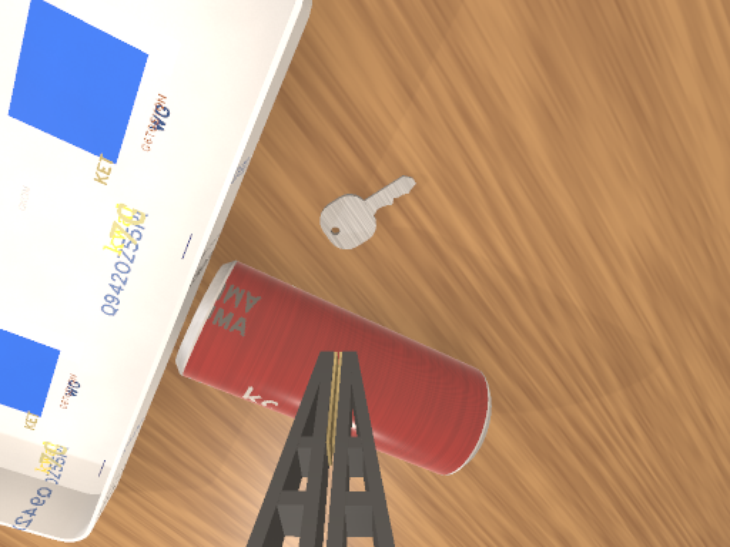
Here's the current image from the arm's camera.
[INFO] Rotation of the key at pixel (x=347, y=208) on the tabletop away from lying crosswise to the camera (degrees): 33
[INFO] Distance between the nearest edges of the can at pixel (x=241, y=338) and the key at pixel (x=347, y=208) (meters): 0.024
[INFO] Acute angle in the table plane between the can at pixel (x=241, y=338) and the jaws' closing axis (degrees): 29
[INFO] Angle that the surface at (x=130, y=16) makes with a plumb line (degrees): 90
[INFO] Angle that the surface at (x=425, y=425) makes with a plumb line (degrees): 73
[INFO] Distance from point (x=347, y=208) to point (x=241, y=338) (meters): 0.072
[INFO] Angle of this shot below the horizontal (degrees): 66
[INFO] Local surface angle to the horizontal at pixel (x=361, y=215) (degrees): 0
